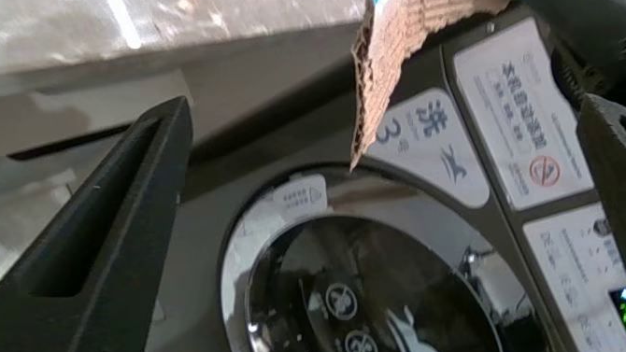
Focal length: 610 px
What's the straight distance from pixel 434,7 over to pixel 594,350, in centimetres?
61.0 cm.
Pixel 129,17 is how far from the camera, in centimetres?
38.1 cm.
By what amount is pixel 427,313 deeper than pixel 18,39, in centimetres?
50.0 cm.
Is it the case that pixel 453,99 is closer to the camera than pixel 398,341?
Yes.
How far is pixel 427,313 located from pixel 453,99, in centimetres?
30.6 cm.
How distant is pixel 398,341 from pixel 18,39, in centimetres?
68.1 cm.
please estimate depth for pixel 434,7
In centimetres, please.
19.6 cm.
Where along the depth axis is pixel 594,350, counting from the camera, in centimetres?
67.7 cm.
